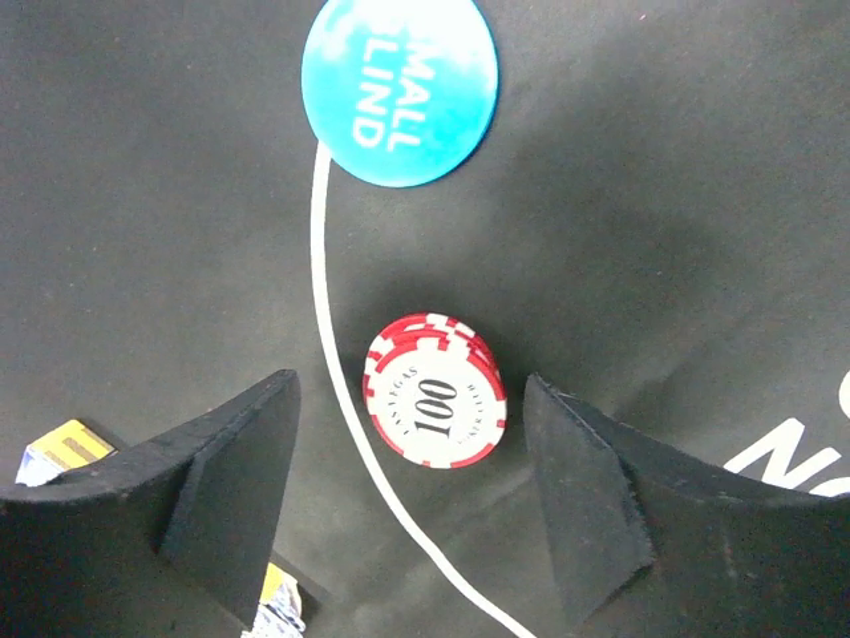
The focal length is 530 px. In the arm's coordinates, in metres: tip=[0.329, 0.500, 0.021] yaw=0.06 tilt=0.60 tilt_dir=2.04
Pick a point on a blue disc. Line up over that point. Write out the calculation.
Blue disc: at (400, 73)
Going straight down, the gripper lands at: (412, 383)
Error right in the picture ≈ -0.003 m
Error up in the picture ≈ 0.081 m
Picture right, in the arm's axes = (cos(yaw), sin(yaw)) = (cos(0.06), sin(0.06)) = (0.998, 0.060)
Picture up, in the arm's axes = (-sin(yaw), cos(yaw)) = (-0.060, 0.998)
Move = error right · picture right + error up · picture up = -0.003 · (0.998, 0.060) + 0.081 · (-0.060, 0.998) = (-0.008, 0.081) m
Goal = tip + move = (0.329, 0.500) + (-0.008, 0.081) = (0.321, 0.581) m
Length of the move = √((-0.008)² + 0.081²) = 0.081 m
Lined up before the move (within 0.02 m)? 0.081 ≥ 0.02, so no
